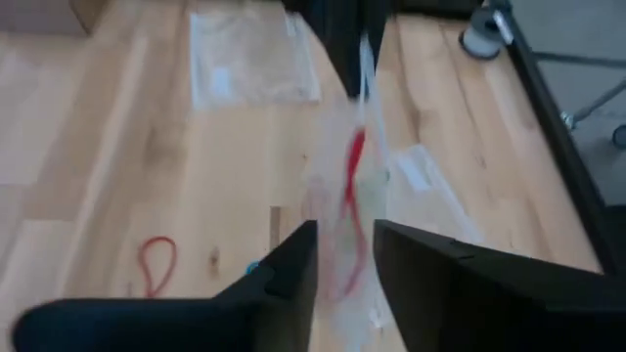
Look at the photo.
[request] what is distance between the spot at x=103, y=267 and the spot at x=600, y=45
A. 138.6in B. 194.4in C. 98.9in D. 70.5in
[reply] C
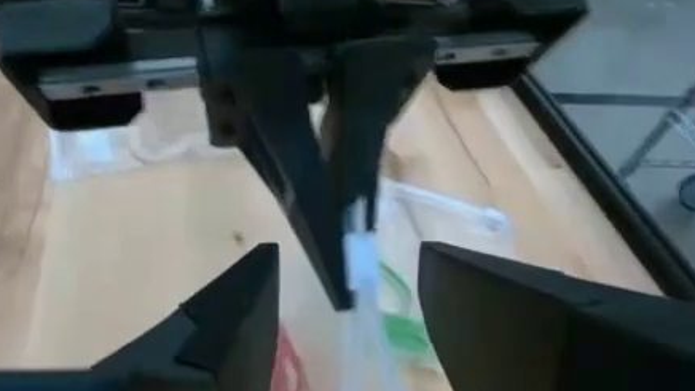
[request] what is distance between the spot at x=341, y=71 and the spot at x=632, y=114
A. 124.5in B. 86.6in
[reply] B
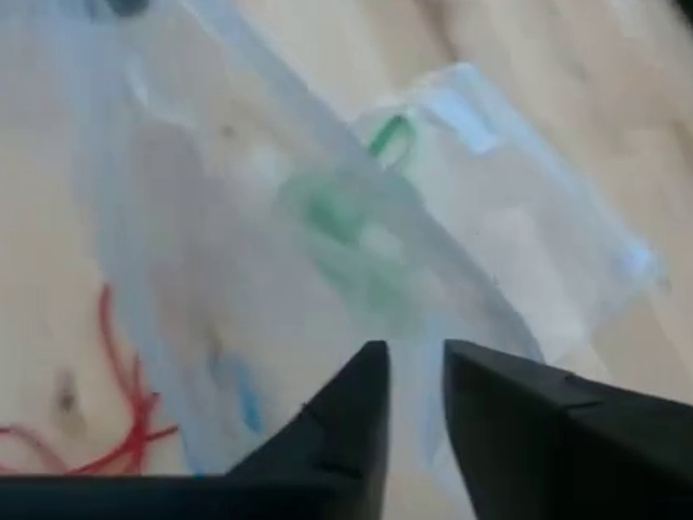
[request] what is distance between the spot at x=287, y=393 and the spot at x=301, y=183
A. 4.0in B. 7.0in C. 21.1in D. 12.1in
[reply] A
